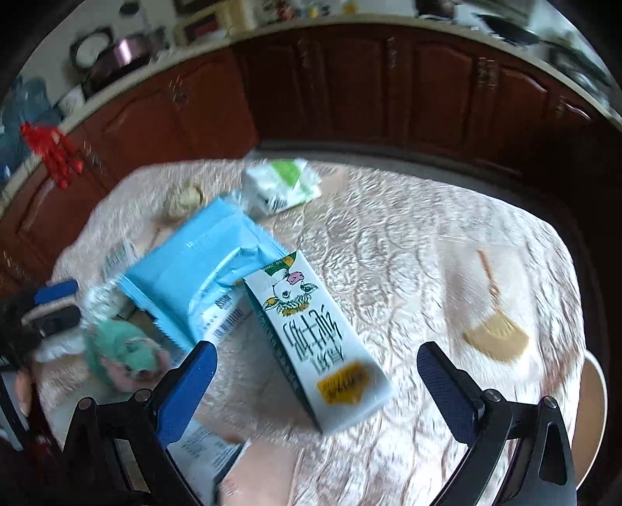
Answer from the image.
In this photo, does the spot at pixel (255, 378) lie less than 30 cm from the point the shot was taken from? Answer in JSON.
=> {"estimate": true}
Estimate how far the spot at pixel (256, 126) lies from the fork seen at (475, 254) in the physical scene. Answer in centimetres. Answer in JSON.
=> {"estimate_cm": null}
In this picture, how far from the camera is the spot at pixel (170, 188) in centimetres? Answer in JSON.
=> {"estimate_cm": 32.8}
